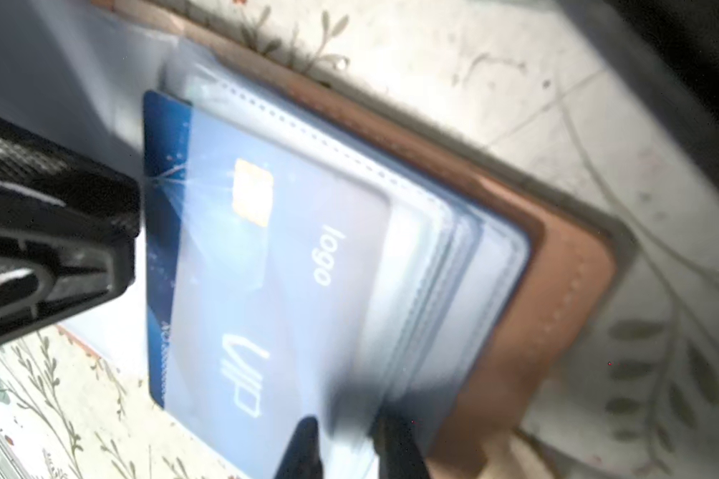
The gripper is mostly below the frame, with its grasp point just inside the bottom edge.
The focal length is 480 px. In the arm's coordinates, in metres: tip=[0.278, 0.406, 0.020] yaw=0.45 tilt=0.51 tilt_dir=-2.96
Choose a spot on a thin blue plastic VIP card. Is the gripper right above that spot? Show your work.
Thin blue plastic VIP card: at (227, 273)
Spot straight below the gripper: (362, 443)
Offset right in the picture: about -0.032 m
Offset up in the picture: about 0.028 m
Picture right, in the arm's axes = (cos(yaw), sin(yaw)) = (cos(0.45), sin(0.45)) = (0.900, 0.435)
Picture up, in the arm's axes = (-sin(yaw), cos(yaw)) = (-0.435, 0.900)
Move = offset right * picture right + offset up * picture up = -0.032 * (0.900, 0.435) + 0.028 * (-0.435, 0.900) = (-0.041, 0.011) m
Goal = tip + move = (0.278, 0.406) + (-0.041, 0.011) = (0.237, 0.417) m
Distance to move = sqrt((-0.041)^2 + 0.011^2) = 0.042 m
Lined up (within 0.02 m)? 0.042 >= 0.02, so no
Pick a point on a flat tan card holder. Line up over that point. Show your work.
Flat tan card holder: at (561, 289)
Spot straight below the gripper: (362, 443)
Offset right in the picture: about 0.030 m
Offset up in the picture: about 0.040 m
Picture right, in the arm's axes = (cos(yaw), sin(yaw)) = (cos(0.45), sin(0.45)) = (0.900, 0.435)
Picture up, in the arm's axes = (-sin(yaw), cos(yaw)) = (-0.435, 0.900)
Move = offset right * picture right + offset up * picture up = 0.030 * (0.900, 0.435) + 0.040 * (-0.435, 0.900) = (0.010, 0.049) m
Goal = tip + move = (0.278, 0.406) + (0.010, 0.049) = (0.288, 0.455) m
Distance to move = sqrt(0.010^2 + 0.049^2) = 0.050 m
Lined up before moving (within 0.02 m)? 0.050 >= 0.02, so no
